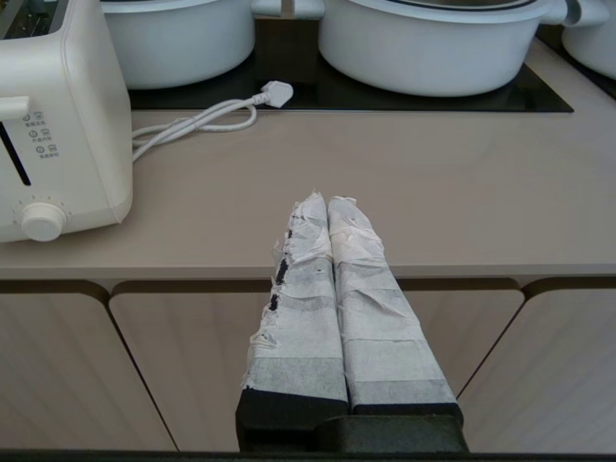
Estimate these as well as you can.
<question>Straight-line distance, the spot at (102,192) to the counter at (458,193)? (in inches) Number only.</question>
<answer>14</answer>
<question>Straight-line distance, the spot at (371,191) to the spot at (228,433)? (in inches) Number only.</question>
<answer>17</answer>
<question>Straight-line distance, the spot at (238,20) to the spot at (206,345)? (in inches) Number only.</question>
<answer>17</answer>
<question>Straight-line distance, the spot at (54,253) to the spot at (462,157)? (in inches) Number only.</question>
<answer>18</answer>
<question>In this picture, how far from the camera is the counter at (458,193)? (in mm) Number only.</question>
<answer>456</answer>
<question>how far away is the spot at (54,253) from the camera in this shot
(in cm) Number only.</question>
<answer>37</answer>
